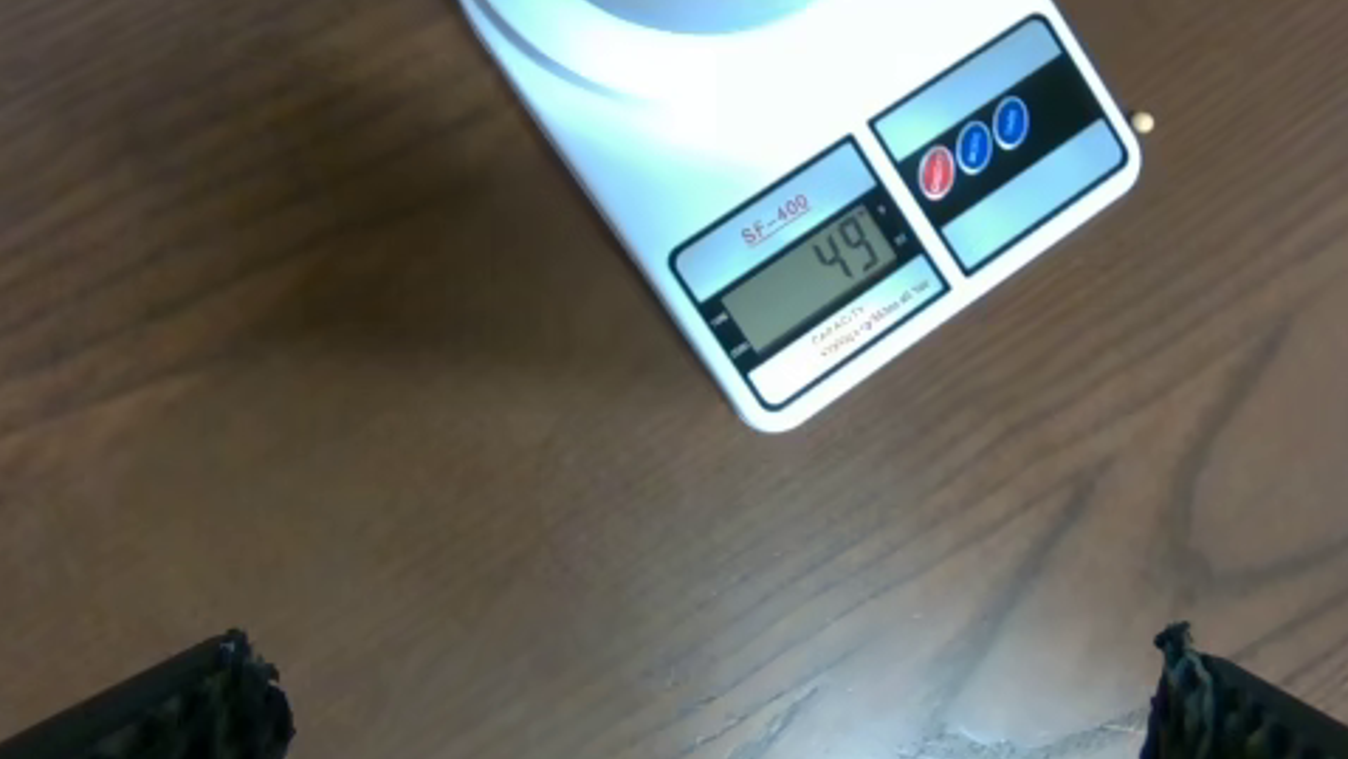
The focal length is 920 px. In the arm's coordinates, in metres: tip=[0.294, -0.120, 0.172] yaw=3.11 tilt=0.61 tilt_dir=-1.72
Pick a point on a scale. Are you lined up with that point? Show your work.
Scale: at (788, 167)
Spot straight below the gripper: (668, 587)
Gap right in the picture: about 0.032 m
Gap up in the picture: about 0.122 m
Picture right, in the arm's axes = (cos(yaw), sin(yaw)) = (cos(3.11), sin(3.11)) = (-1.000, 0.032)
Picture up, in the arm's axes = (-sin(yaw), cos(yaw)) = (-0.032, -1.000)
Move = gap right * picture right + gap up * picture up = 0.032 * (-1.000, 0.032) + 0.122 * (-0.032, -1.000) = (-0.036, -0.121) m
Goal = tip + move = (0.294, -0.120) + (-0.036, -0.121) = (0.258, -0.241) m
Length of the move = sqrt((-0.036)^2 + (-0.121)^2) = 0.126 m
Lined up (within 0.02 m)? 0.126 >= 0.02, so no
